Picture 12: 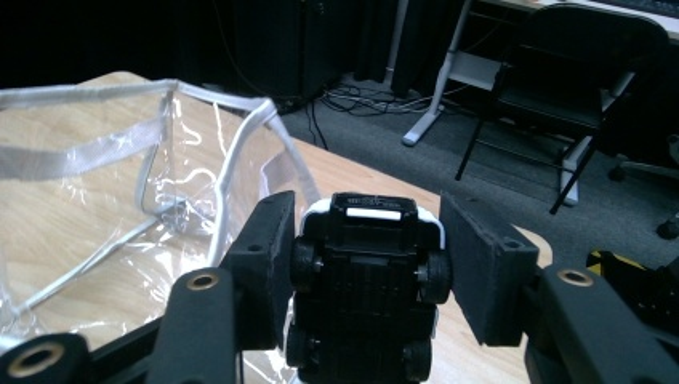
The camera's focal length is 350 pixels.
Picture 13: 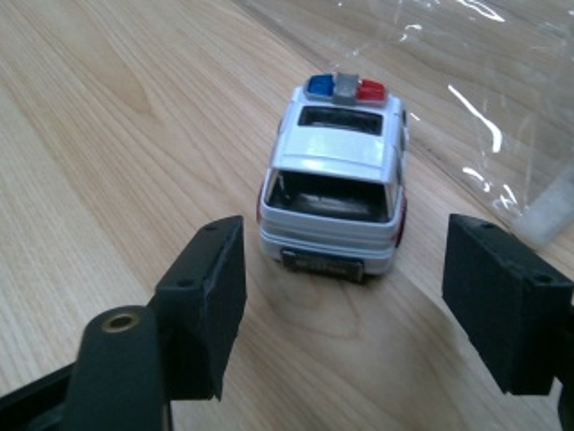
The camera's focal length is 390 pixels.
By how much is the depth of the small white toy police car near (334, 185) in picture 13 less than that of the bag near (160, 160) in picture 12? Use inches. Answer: 10.6 inches
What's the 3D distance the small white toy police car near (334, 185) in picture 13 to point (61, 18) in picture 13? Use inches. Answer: around 7.5 inches
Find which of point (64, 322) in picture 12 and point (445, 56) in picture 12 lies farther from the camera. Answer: point (445, 56) in picture 12
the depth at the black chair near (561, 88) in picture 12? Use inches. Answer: around 57.4 inches
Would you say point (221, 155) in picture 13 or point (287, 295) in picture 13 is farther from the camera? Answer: point (221, 155) in picture 13
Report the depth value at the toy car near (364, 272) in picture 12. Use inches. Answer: around 3.5 inches
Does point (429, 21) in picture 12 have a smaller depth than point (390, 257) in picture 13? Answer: no
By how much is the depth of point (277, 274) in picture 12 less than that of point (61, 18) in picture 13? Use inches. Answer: 5.2 inches
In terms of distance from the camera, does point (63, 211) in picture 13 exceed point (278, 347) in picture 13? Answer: yes
